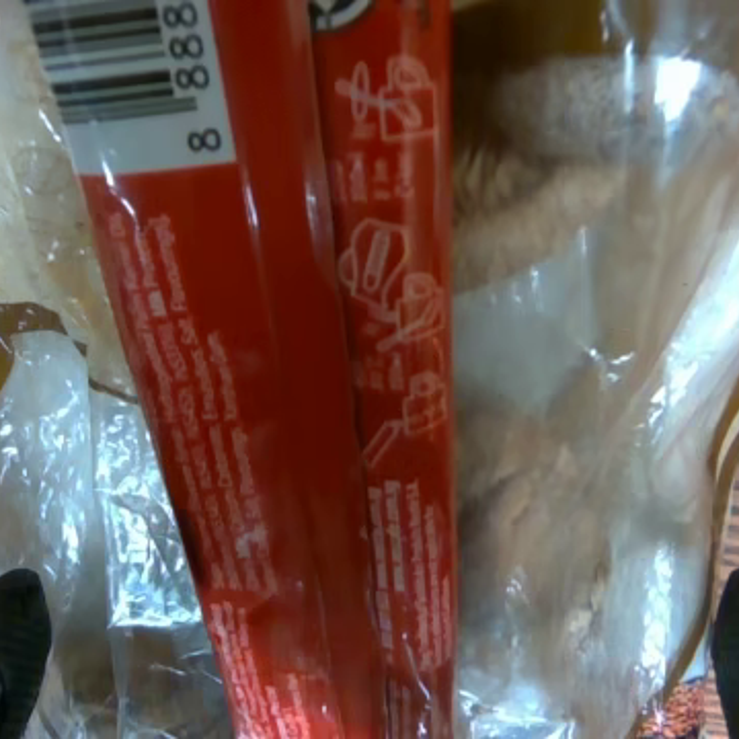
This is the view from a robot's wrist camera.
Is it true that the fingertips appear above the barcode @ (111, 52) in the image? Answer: No
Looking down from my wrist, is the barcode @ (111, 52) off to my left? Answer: Yes
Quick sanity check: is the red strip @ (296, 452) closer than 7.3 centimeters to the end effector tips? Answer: Yes
